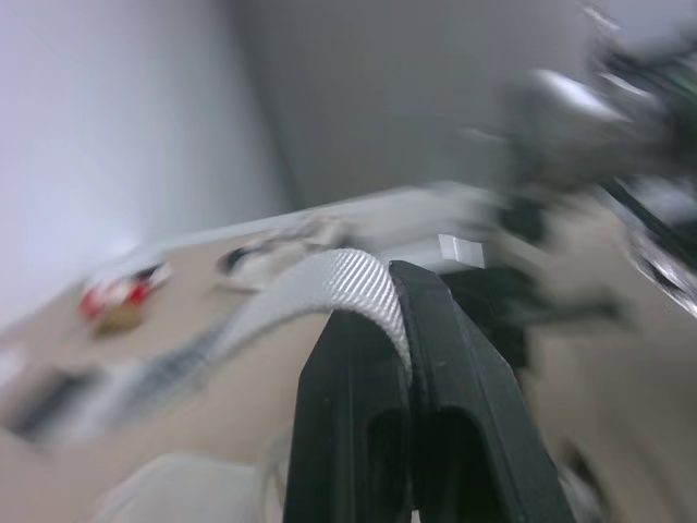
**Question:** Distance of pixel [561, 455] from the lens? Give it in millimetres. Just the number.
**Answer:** 240

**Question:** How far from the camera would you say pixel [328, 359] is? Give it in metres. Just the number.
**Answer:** 0.066

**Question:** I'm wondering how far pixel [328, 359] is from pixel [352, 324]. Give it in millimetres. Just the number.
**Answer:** 7

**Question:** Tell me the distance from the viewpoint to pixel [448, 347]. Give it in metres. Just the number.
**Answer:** 0.064

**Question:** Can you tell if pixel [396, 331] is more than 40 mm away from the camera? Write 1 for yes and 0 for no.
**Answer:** 1

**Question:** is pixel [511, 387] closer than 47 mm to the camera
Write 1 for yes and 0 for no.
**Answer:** 0

